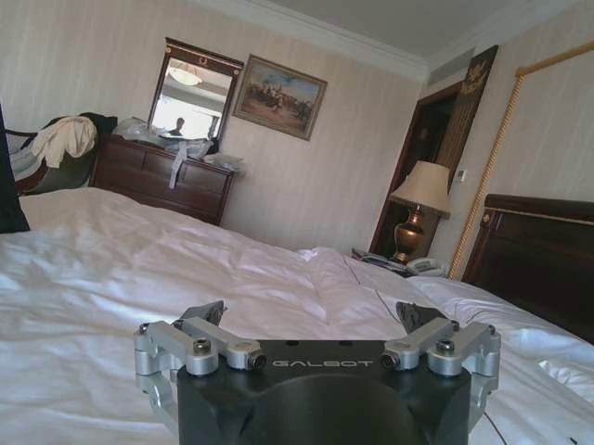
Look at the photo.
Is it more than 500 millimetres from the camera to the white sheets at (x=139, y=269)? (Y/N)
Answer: Y
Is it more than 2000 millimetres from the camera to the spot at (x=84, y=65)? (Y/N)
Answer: Y
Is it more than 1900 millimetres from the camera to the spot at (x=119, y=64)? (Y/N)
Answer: Y
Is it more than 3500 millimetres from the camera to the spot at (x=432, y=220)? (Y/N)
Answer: N
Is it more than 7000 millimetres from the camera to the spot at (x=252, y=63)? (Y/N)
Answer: N
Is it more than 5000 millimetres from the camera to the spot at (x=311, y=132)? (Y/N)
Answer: N
